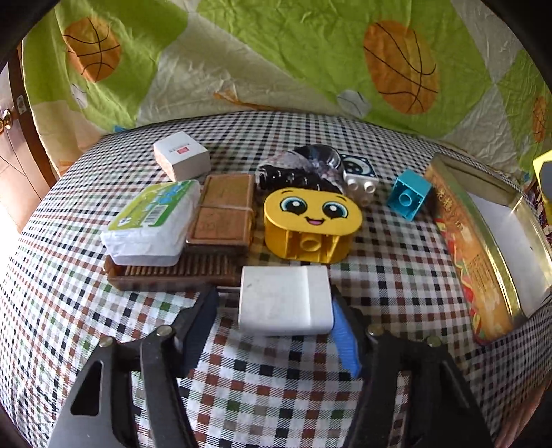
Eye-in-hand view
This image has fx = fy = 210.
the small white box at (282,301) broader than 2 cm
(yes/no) yes
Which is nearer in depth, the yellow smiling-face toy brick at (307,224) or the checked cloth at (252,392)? I'd say the checked cloth.
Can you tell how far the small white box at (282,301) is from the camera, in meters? Roughly 0.104 m.
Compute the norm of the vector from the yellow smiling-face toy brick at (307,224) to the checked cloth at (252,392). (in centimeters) That's roughly 10.0 cm.
